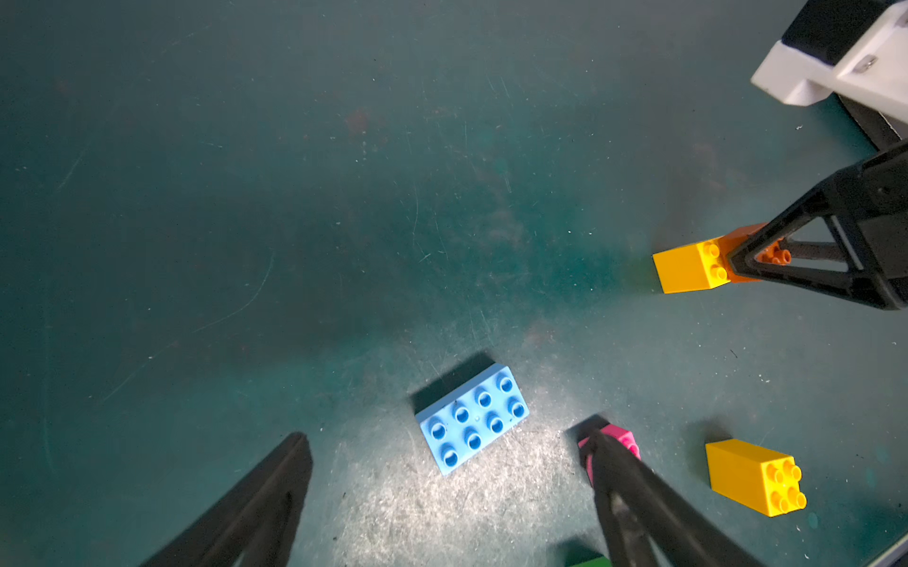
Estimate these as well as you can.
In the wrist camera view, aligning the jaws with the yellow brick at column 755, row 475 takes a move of 208 millimetres to the right and 123 millimetres down.
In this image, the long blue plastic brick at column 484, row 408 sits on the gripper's right.
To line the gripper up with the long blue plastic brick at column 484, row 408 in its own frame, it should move 19 millimetres to the right and 59 millimetres down.
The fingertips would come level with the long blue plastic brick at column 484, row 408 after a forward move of 70 millimetres.
